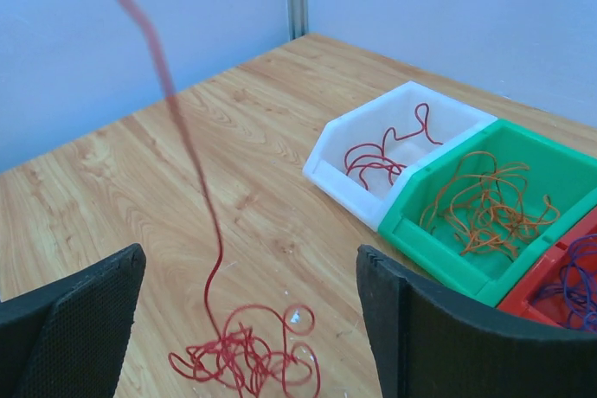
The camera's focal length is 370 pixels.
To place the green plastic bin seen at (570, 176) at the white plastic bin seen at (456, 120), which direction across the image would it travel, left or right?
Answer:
left
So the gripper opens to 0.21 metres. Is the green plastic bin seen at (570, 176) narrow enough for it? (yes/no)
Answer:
yes
